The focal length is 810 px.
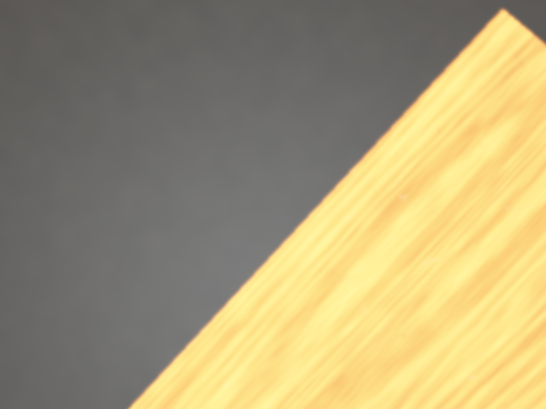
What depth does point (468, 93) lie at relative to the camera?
334mm

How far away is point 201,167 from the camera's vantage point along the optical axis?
367 millimetres

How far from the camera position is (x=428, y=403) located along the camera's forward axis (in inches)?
12.97

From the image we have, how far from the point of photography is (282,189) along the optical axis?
1.164 feet

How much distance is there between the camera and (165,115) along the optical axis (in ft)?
1.226

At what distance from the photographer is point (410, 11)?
34.4 cm

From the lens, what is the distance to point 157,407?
36.3cm

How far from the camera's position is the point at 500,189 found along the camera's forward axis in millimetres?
327
